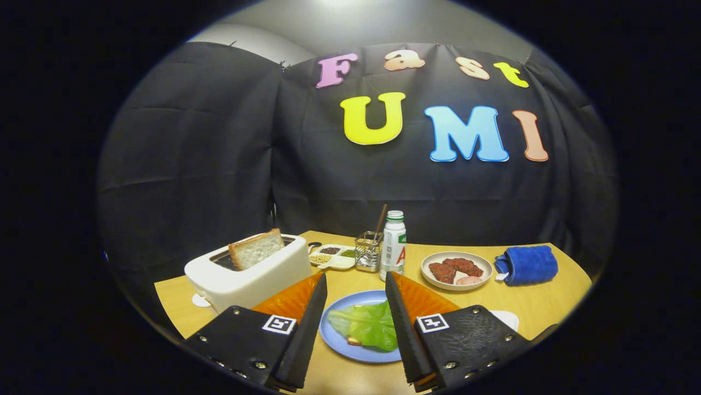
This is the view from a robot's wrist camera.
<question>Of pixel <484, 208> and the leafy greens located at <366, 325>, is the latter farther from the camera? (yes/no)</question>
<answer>No.</answer>
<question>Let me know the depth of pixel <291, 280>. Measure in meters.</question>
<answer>About 0.243 m.</answer>
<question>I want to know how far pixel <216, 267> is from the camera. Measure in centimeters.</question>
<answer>About 16.7 cm.</answer>
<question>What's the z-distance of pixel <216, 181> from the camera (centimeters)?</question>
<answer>About 62.7 cm.</answer>
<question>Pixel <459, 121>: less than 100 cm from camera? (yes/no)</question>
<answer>Yes.</answer>
